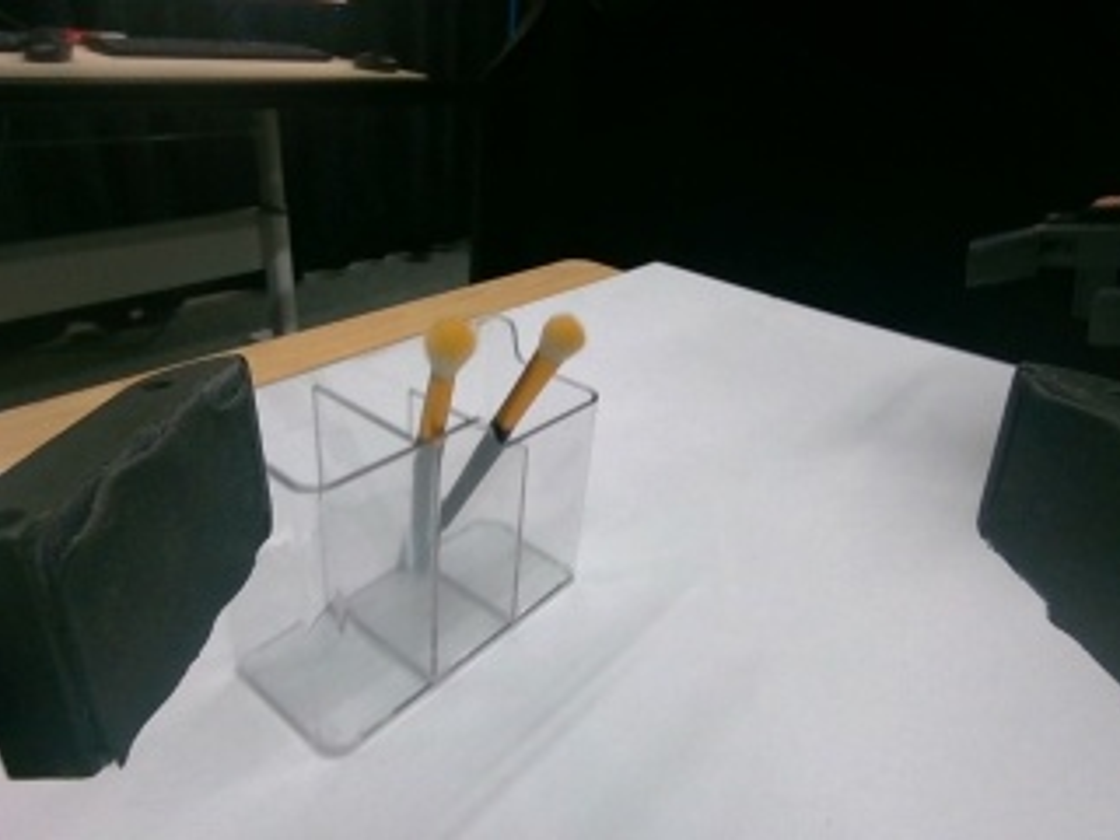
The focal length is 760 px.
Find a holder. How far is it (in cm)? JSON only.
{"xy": [393, 586], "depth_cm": 22.5}
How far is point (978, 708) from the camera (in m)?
0.28
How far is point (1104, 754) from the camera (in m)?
0.27
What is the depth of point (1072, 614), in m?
0.08
